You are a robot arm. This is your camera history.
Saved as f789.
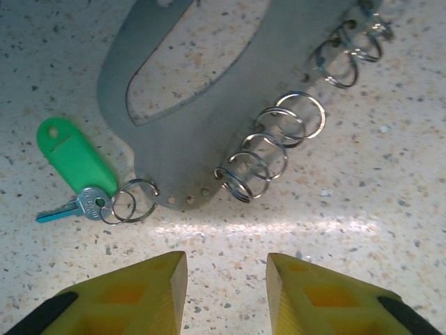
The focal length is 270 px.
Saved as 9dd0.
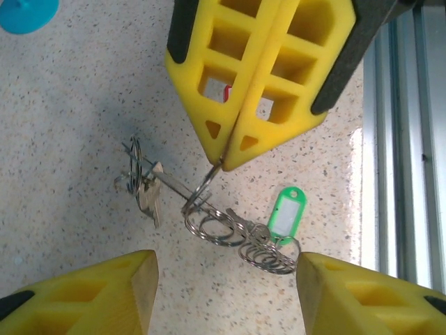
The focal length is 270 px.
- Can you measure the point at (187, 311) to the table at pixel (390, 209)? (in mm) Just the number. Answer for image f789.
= 121
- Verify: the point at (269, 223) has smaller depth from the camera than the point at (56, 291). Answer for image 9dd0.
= no
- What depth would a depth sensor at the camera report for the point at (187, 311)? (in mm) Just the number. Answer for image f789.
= 149
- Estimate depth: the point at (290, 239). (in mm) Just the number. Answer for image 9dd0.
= 215
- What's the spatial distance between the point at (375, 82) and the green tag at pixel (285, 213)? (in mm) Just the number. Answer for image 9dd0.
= 152
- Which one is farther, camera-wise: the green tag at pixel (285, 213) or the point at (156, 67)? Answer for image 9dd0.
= point at (156, 67)
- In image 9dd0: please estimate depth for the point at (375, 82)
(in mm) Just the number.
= 252
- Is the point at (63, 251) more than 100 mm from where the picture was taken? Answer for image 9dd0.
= yes
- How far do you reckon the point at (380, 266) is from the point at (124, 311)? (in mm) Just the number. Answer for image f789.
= 136
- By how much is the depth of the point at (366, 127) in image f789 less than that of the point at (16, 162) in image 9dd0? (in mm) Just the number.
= 133
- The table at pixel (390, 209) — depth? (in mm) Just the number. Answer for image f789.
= 137
